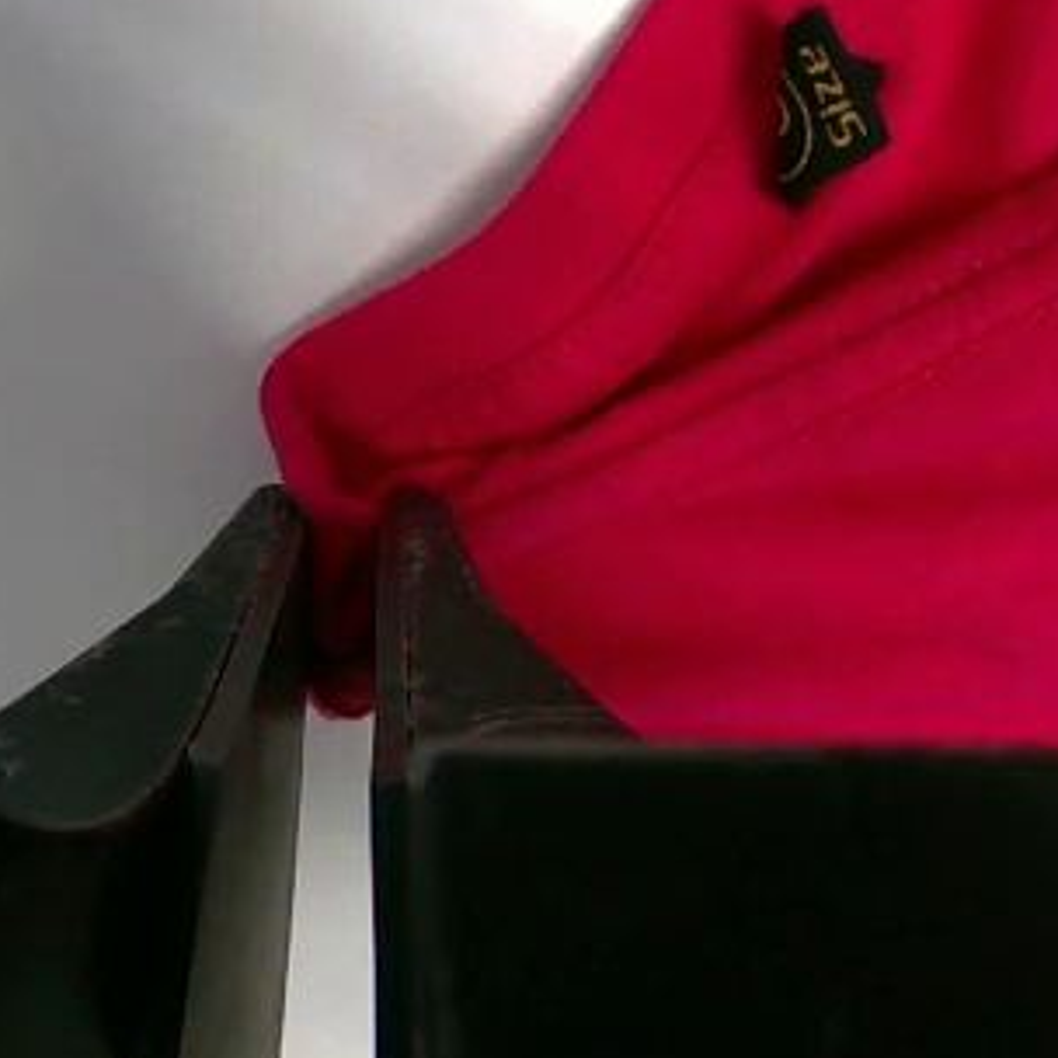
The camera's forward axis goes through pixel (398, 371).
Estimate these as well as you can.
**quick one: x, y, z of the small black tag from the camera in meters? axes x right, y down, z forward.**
(0.043, -0.028, 0.136)

